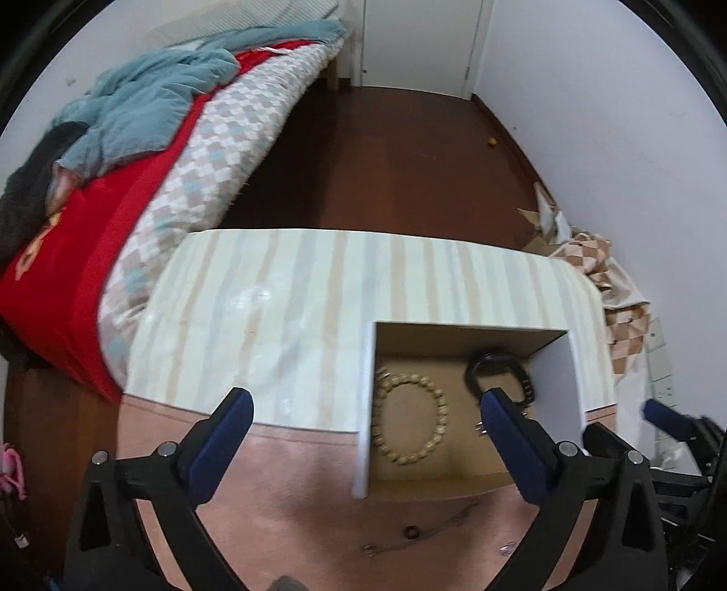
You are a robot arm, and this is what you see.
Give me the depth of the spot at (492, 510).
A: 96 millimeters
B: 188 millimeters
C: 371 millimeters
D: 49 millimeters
B
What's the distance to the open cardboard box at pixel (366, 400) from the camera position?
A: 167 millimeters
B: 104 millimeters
A
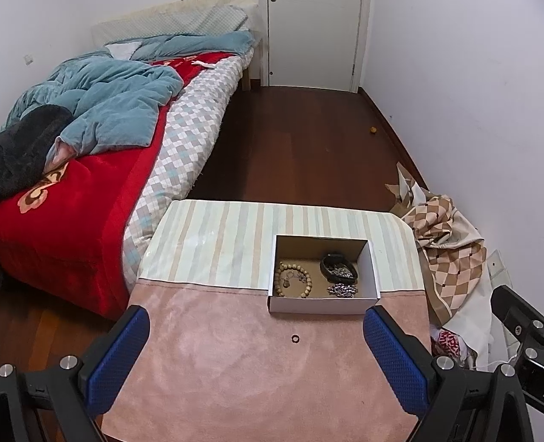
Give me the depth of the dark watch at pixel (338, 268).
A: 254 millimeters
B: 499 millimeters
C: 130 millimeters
B
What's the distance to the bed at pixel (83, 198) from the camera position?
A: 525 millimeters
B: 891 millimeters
A
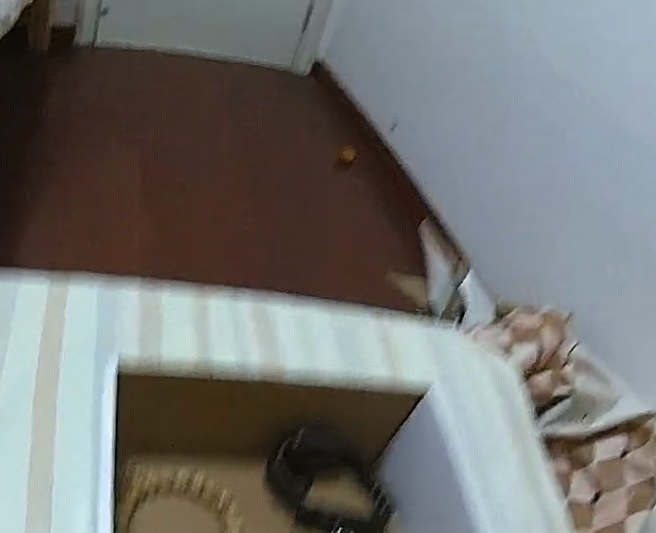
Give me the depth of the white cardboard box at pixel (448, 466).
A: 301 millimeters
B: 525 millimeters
A
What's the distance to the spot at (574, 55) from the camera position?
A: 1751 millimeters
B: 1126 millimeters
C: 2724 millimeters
B
